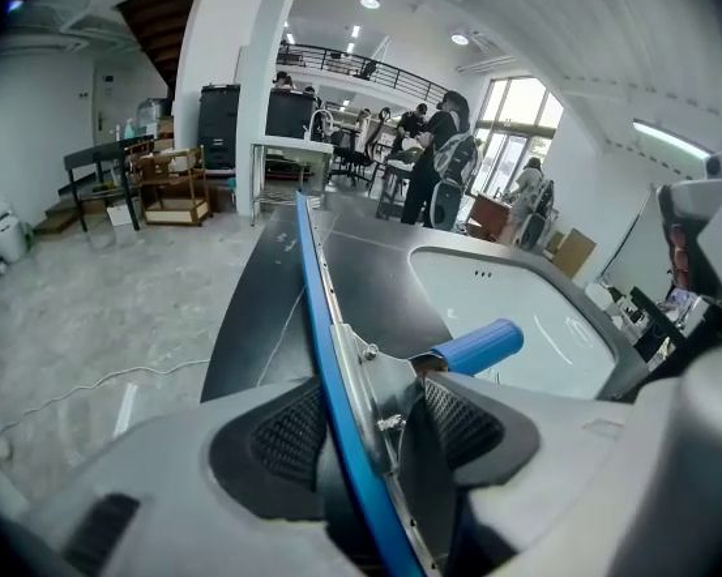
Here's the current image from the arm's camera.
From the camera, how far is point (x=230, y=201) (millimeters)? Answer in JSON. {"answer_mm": 1777}
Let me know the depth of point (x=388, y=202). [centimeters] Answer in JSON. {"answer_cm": 208.5}
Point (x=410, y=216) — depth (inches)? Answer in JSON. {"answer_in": 70.3}
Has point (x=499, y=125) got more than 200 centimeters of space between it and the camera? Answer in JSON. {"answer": true}
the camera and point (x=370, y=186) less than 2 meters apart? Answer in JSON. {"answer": false}
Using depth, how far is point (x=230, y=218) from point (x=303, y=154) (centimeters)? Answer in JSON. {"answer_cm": 97.8}
